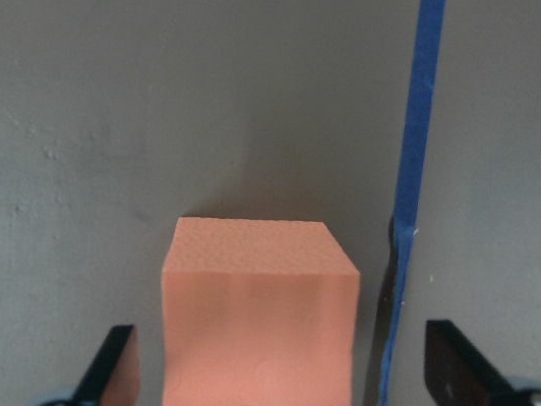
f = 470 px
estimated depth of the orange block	5.3 inches.
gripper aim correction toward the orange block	Left 0.3 inches; up 0.9 inches.
